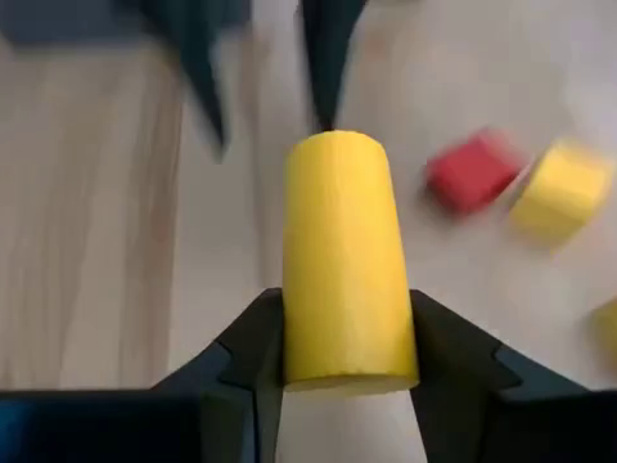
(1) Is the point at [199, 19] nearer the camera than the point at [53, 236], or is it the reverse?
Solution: the point at [199, 19]
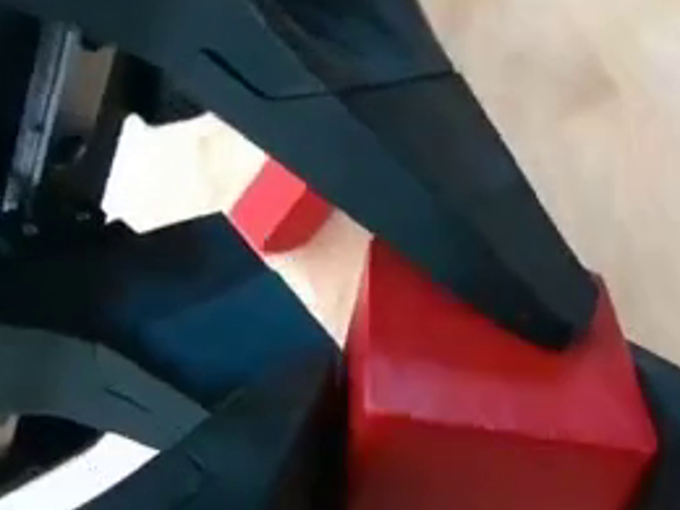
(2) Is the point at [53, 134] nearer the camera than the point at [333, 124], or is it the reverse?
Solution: the point at [333, 124]
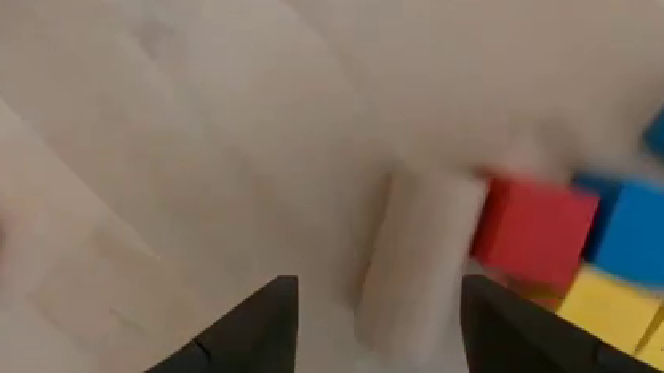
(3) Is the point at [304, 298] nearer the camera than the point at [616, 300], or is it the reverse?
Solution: the point at [616, 300]
